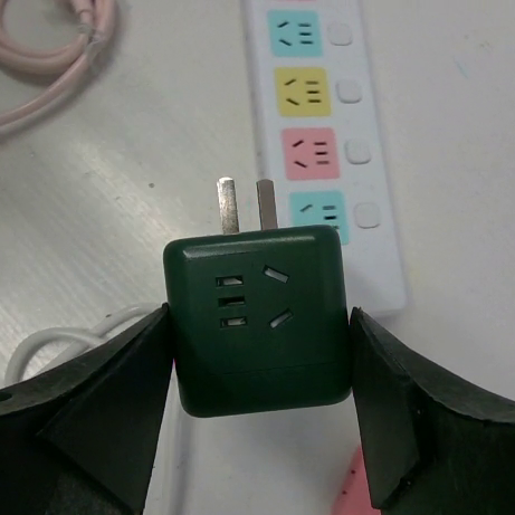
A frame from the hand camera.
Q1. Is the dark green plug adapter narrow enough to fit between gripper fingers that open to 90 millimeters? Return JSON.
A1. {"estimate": true}

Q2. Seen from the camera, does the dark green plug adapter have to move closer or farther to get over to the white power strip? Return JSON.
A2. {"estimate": "farther"}

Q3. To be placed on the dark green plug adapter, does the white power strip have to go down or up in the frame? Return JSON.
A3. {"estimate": "down"}

